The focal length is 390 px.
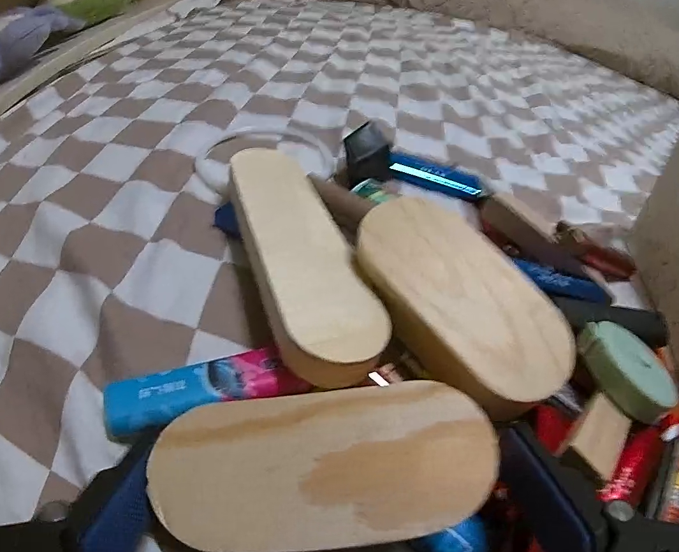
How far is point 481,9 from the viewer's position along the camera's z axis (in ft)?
2.208

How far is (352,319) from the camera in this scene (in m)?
0.122

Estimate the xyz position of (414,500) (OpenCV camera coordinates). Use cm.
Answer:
(1.8, 5.4, 8.3)

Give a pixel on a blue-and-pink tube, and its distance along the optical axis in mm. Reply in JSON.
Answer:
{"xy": [198, 390], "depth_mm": 111}

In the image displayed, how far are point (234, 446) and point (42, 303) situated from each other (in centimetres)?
11.1

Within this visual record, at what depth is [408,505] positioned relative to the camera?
0.269 feet

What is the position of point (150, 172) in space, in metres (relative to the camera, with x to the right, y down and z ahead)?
(-0.108, -0.062, 0.203)

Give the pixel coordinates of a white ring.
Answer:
[224, 160]

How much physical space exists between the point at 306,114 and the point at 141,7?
559 mm

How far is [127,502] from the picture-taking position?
0.073m

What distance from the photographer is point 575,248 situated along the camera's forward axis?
17.7 cm

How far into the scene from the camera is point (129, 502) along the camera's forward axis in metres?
0.074

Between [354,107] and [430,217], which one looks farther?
[354,107]

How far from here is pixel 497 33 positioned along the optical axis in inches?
25.55

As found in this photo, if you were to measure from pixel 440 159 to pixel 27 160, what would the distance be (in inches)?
11.65

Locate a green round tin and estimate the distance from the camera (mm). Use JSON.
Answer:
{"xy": [628, 371], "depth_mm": 111}

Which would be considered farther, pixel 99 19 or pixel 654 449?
pixel 99 19

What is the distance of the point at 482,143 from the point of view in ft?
0.973

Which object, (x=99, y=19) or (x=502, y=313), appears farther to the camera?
(x=99, y=19)

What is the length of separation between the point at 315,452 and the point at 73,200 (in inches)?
7.38
